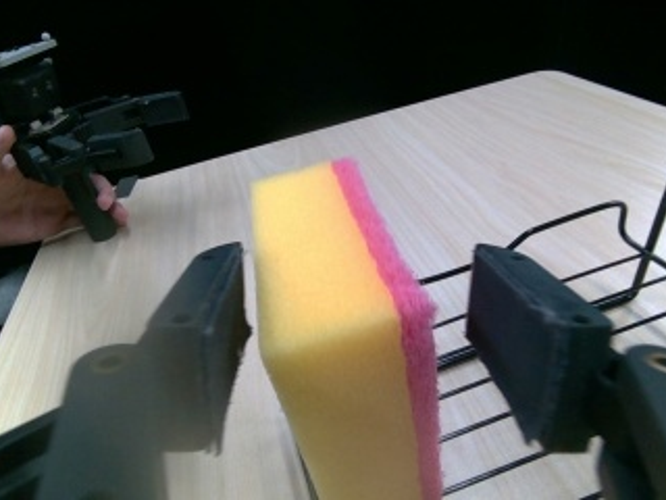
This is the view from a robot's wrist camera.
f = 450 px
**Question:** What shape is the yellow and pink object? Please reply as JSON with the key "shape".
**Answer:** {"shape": "rectangular block"}

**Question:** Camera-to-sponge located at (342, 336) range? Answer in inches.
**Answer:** about 2.5 in

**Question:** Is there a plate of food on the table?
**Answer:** No, there isn't.

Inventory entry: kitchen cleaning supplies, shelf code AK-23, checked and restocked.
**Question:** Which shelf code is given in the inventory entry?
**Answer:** AK-23

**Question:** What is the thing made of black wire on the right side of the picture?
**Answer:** It is a black wire rack.

